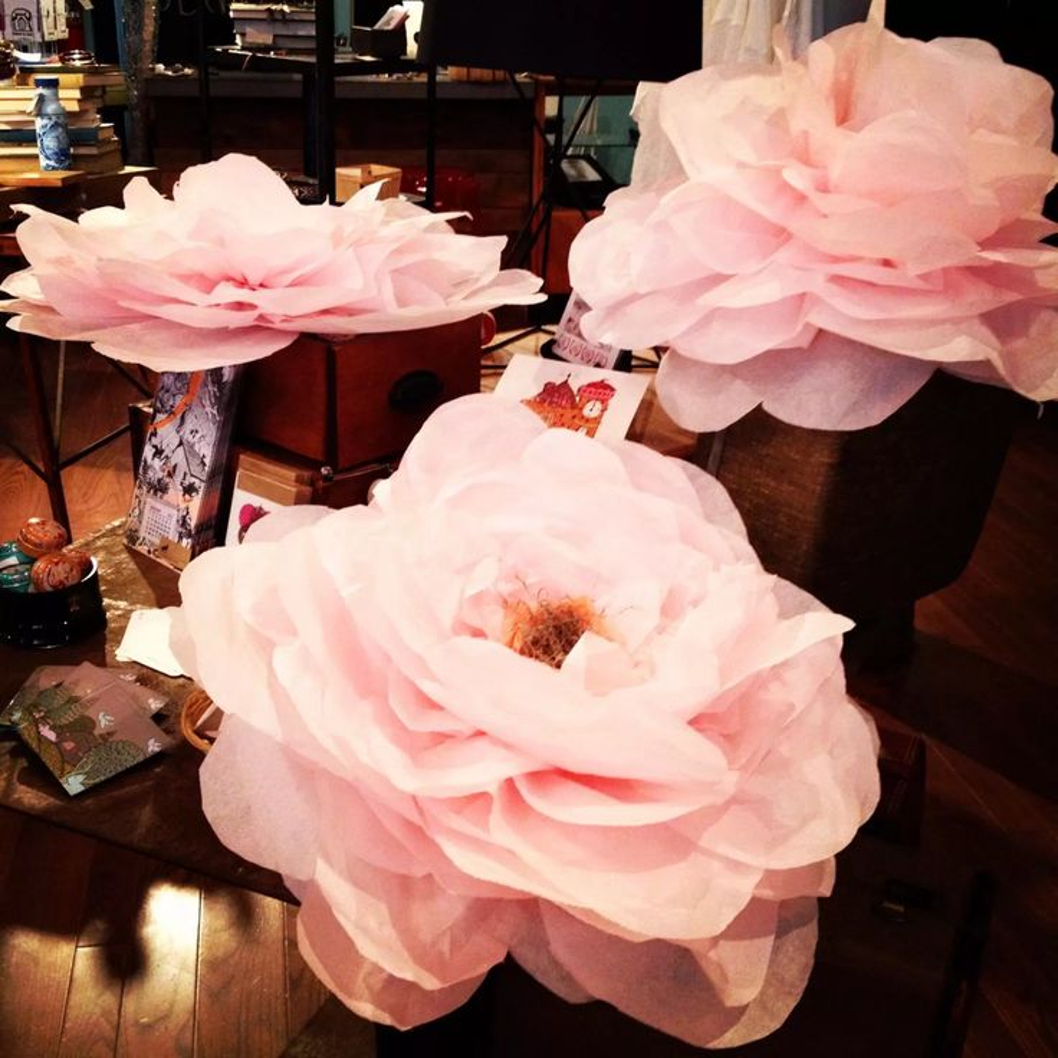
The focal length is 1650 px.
What's the grasp width for the blue and white vase? Roughly is fine.
6 centimeters.

Okay, and how long is the blue and white vase? Roughly is fine.
16 centimeters.

Is it the blue and white vase or the metal stand leg located at <43, 431> that's farther from the camera?
The blue and white vase.

